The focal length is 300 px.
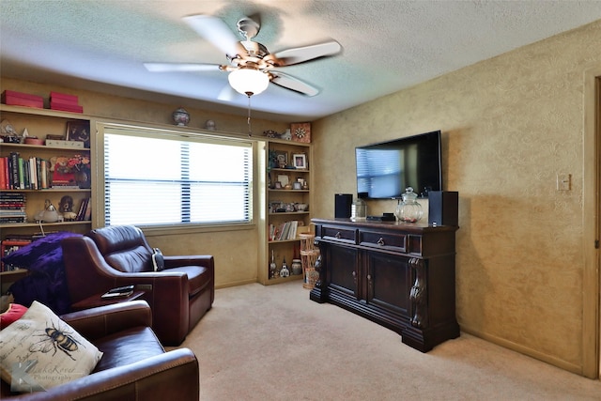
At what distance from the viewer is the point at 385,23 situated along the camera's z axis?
203cm

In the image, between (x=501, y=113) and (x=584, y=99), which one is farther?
(x=501, y=113)

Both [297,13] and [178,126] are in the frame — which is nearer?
[297,13]

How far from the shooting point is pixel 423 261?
2.50m

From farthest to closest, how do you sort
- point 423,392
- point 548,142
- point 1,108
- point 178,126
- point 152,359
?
point 178,126 > point 1,108 > point 548,142 > point 423,392 > point 152,359

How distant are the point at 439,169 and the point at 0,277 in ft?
14.3

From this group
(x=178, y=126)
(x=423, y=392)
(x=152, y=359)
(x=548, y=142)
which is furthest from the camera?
(x=178, y=126)

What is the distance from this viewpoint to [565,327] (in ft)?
7.03

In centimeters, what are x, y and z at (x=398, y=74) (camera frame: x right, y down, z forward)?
(95, -122, 289)

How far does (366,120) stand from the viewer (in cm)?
378

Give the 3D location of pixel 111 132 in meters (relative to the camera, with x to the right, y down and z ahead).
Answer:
(-2.16, -0.77, 3.40)

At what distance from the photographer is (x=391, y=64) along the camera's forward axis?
8.74ft

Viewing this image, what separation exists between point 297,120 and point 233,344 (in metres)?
3.34

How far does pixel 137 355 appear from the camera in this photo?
1454mm

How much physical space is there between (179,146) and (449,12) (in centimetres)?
323

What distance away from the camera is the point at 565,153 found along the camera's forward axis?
2.14 metres

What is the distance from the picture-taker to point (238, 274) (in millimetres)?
4281

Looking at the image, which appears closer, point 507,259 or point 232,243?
point 507,259

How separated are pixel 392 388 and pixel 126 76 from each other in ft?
11.5

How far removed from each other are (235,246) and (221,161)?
1.22 metres

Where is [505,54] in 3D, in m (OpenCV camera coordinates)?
(1.69, -1.20, 2.46)

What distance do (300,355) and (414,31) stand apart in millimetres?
2549

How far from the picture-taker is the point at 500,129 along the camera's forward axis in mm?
2498
